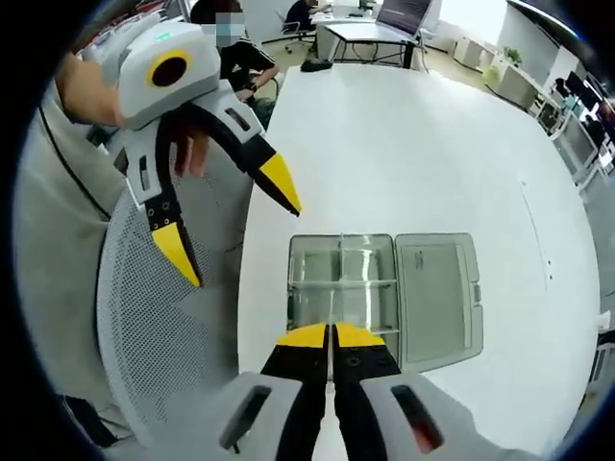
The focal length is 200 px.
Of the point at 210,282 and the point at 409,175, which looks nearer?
the point at 210,282

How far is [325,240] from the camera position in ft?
0.767

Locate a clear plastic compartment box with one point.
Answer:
(312, 303)

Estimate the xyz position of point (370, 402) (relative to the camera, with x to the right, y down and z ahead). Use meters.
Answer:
(0.015, 0.052, 0.044)

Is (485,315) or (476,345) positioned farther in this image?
(485,315)

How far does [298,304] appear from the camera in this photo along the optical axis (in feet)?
0.789

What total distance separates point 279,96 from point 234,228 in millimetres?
362

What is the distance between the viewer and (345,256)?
260 mm

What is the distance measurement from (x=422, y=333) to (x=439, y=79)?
0.781 meters

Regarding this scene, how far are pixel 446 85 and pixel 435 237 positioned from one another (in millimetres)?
619

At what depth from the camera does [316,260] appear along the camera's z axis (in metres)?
0.261

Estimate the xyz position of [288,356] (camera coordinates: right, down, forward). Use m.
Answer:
(-0.014, 0.050, 0.071)

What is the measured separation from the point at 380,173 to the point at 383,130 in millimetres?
117

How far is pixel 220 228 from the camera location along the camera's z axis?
27.7 cm

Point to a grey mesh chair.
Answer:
(145,317)

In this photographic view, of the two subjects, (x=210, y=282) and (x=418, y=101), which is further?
(x=418, y=101)

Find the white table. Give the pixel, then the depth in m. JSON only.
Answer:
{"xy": [413, 145], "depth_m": 0.333}

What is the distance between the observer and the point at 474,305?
0.630ft

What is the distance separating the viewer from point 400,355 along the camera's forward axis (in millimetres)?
178

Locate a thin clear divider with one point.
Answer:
(332, 305)

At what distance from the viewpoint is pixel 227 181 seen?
11.34 inches
